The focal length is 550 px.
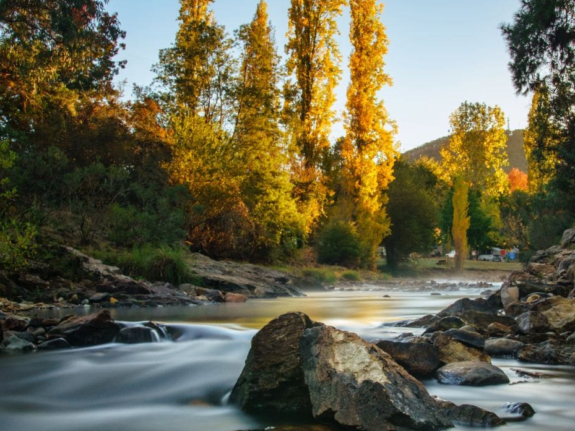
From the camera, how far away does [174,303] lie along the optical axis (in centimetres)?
1405

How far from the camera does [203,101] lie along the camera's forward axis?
26.4m

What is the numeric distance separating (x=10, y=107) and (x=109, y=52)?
4.72 meters

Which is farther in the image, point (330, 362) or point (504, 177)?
point (504, 177)

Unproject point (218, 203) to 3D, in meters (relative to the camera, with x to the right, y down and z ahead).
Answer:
(-2.77, -0.51, 23.16)

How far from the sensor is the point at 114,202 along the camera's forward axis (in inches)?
729

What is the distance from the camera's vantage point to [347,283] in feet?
84.6

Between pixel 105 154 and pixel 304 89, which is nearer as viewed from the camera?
pixel 105 154

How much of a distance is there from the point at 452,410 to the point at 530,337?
12.6ft

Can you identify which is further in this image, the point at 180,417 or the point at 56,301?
the point at 56,301

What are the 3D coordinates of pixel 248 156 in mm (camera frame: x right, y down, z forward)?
(-1626, -2535, 24269)

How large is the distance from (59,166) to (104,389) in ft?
40.6

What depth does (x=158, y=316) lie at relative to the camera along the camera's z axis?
36.6 feet

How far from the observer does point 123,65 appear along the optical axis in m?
27.8

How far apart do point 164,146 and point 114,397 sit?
1990 centimetres

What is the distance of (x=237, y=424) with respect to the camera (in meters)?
4.58

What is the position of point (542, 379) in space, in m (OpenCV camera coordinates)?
(2.73, 1.76, 5.67)

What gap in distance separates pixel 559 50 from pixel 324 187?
21.5 metres

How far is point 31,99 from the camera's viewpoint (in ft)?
67.2

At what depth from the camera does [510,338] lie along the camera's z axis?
7576mm

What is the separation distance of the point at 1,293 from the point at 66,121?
11104 millimetres

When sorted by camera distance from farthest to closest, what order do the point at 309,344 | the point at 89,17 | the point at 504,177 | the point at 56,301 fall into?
the point at 504,177
the point at 89,17
the point at 56,301
the point at 309,344

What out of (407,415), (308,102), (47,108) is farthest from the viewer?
(308,102)
